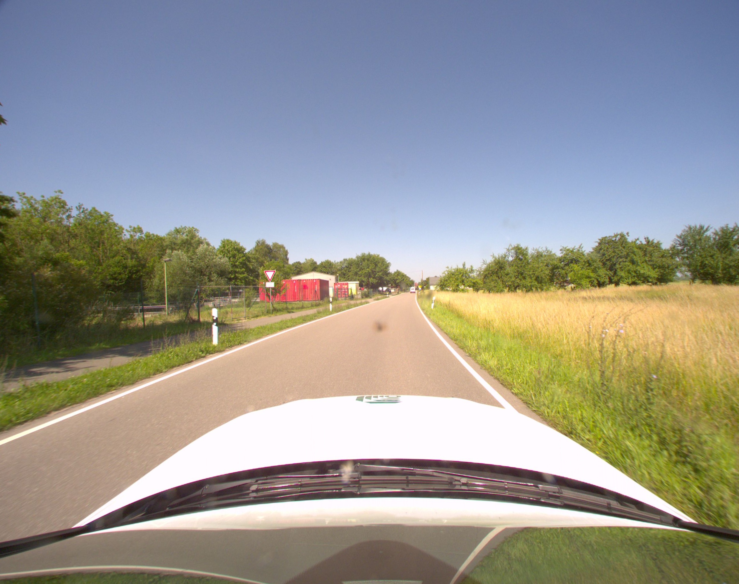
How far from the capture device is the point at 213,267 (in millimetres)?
58269

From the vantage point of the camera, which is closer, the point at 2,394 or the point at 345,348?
the point at 2,394

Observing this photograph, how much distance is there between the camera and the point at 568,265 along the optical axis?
44.8 metres

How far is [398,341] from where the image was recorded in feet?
26.7

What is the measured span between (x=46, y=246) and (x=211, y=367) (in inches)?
1582

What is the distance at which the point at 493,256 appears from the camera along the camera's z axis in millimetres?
44493

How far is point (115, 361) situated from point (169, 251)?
61172 mm

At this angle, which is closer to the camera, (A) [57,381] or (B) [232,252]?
(A) [57,381]

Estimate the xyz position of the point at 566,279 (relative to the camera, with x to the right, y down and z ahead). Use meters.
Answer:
(30.31, -1.63, 43.80)

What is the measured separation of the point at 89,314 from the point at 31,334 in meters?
1.72

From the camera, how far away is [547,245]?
49.9 metres

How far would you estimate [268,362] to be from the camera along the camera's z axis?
19.7 ft

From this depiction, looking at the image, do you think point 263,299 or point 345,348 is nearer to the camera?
point 345,348

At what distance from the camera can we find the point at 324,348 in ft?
24.1

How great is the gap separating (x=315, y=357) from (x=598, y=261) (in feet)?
162

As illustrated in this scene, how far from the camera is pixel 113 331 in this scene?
9.15 m

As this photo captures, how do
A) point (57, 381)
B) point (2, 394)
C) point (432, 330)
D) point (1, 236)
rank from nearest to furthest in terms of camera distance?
1. point (2, 394)
2. point (57, 381)
3. point (432, 330)
4. point (1, 236)

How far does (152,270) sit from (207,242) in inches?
610

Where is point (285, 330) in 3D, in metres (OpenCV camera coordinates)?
(-3.53, 1.56, 10.92)

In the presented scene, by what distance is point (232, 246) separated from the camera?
6837cm

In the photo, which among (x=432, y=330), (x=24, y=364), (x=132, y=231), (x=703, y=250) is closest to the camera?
(x=24, y=364)

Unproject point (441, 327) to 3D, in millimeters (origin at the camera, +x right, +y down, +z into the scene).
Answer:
(2528, 1397, 10449)

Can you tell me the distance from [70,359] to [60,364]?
1.75ft
